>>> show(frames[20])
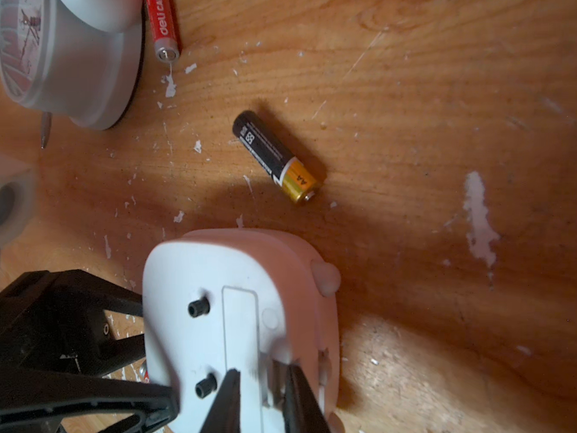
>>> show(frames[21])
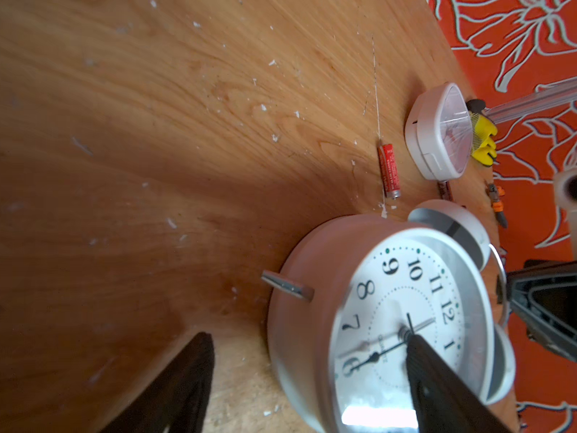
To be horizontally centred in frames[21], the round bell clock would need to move left.
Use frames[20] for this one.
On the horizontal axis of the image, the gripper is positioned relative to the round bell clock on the right.
